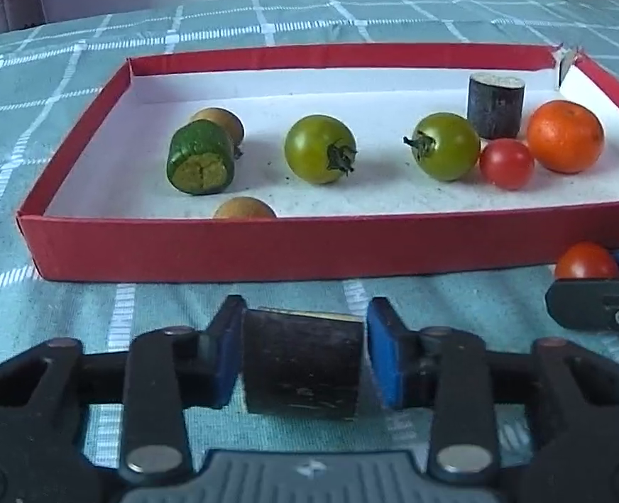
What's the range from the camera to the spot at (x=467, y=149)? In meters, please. The camera is 0.247 meters from the spot at (x=467, y=149).
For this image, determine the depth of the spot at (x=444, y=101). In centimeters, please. I'd say 33.7 centimeters.
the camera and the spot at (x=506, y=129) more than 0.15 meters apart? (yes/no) Yes
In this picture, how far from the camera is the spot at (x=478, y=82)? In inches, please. I'd say 11.2 inches.
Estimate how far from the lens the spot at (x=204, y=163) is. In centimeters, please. That's 24.3 centimeters.
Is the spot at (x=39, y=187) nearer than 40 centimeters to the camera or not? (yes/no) Yes
